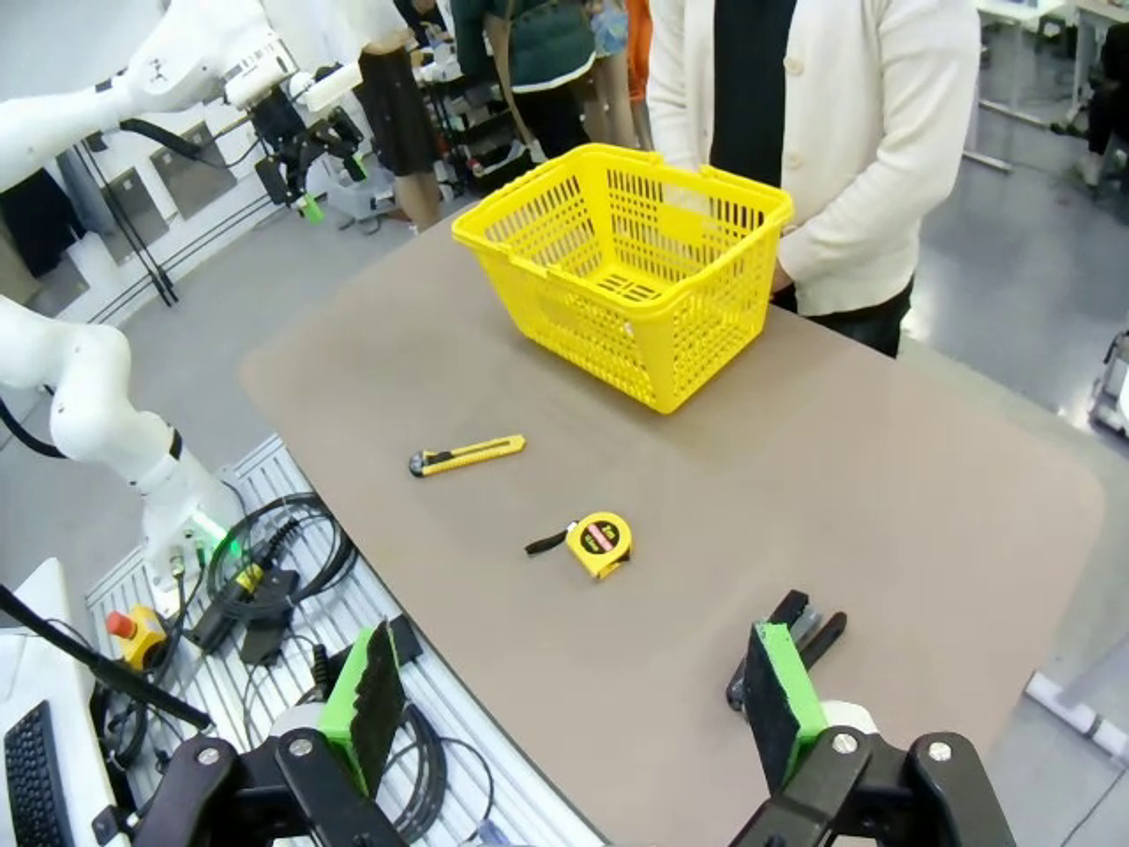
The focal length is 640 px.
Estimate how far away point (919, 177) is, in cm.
59.4
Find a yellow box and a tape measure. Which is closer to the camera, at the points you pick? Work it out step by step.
Yellow box: pixel (632, 263), depth: about 90.7 cm
Tape measure: pixel (597, 539), depth: about 61.7 cm
Comparison: 61.7 < 90.7
Closer: tape measure
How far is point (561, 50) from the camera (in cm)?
181.1
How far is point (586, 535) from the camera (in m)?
0.62
